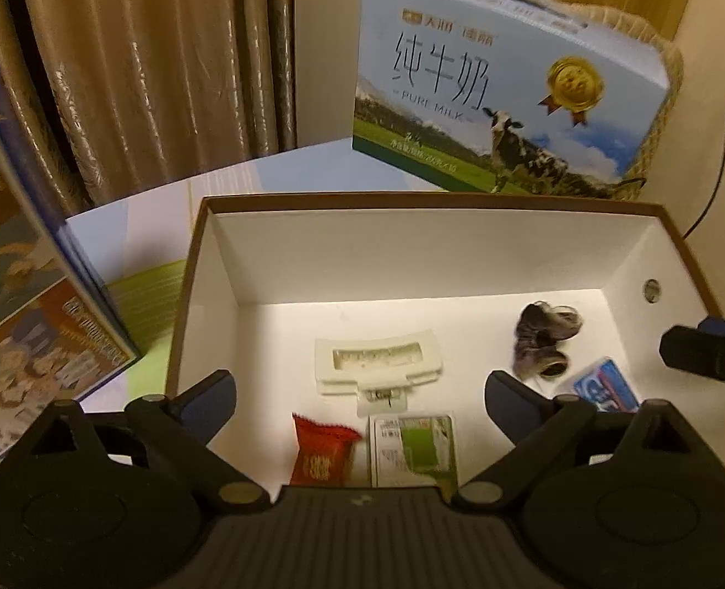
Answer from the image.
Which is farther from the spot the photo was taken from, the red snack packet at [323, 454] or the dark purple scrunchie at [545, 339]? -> The dark purple scrunchie is the farther one.
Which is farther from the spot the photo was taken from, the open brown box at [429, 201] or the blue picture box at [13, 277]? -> The open brown box is the farther one.
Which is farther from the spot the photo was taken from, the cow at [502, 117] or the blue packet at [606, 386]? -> The cow is the farther one.
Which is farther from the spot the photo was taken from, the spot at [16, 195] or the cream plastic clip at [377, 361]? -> The cream plastic clip at [377, 361] is the farther one.
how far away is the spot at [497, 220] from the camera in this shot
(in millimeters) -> About 261 millimeters from the camera.
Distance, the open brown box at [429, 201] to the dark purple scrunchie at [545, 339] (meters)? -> About 0.140 meters.
